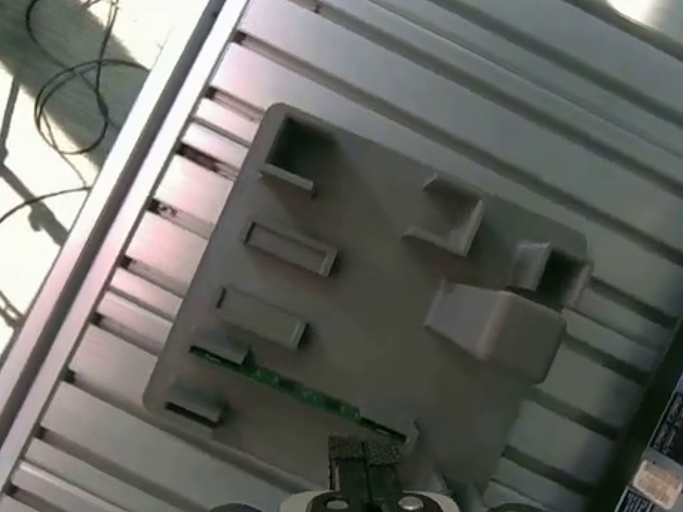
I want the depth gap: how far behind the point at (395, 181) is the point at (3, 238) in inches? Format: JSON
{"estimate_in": 32.1}
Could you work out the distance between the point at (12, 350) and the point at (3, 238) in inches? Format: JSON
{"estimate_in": 37.6}
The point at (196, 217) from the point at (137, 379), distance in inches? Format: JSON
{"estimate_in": 4.2}
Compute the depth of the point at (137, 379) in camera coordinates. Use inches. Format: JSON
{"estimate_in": 14.3}
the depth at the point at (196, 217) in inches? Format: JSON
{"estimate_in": 14.3}
